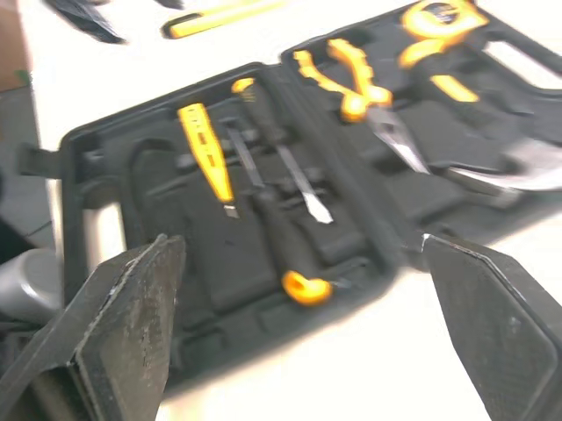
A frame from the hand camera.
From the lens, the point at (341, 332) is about 19 cm away.
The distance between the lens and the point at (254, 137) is 27 cm.
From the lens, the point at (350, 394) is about 17 cm away.
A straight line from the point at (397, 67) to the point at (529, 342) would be 27 cm long.
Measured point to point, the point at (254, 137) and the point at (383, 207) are 12 cm apart.
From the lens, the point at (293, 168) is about 24 cm away.
